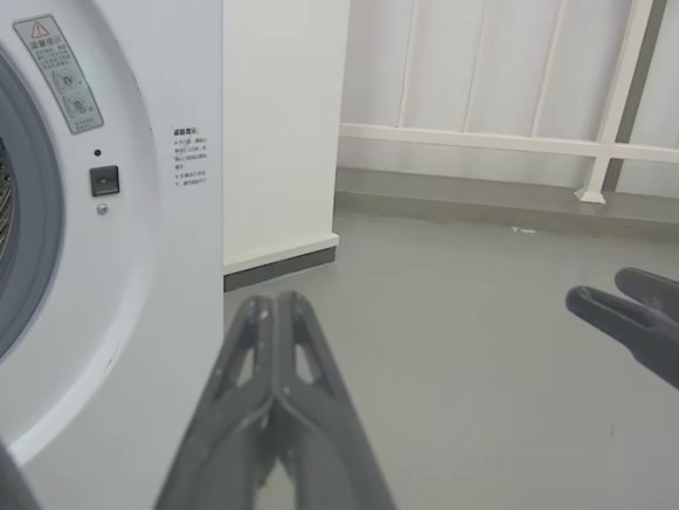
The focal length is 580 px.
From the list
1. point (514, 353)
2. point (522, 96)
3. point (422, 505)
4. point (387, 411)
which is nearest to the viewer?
point (422, 505)

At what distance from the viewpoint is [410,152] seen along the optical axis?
1.97 meters

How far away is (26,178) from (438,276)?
3.734 ft

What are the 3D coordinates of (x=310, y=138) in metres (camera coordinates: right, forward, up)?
(-0.070, 1.310, 0.263)

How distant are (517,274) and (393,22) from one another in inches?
33.85

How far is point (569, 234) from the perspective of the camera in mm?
1749

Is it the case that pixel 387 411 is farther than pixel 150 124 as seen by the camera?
Yes

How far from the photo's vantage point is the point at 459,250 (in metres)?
1.59

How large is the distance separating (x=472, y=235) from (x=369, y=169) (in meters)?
0.50

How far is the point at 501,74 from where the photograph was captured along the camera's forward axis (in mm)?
1748

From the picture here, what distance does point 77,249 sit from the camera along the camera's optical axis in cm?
44.2

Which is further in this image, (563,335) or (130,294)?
(563,335)

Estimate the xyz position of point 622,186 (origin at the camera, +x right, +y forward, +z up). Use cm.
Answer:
(83.9, 179.4, 20.3)

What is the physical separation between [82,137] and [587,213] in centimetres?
157.5

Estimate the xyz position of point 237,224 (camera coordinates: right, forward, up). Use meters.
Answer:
(-0.228, 1.255, 0.068)

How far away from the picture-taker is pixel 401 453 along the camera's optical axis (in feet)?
2.87

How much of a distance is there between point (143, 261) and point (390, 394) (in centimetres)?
62.9

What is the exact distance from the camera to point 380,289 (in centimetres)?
135.0

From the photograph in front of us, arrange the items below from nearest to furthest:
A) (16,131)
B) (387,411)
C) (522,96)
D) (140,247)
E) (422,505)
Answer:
(16,131), (140,247), (422,505), (387,411), (522,96)

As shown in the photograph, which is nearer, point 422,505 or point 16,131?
point 16,131

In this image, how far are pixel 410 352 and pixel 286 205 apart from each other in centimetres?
45.3

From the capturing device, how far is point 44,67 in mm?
380

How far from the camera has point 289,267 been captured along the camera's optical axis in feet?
4.55
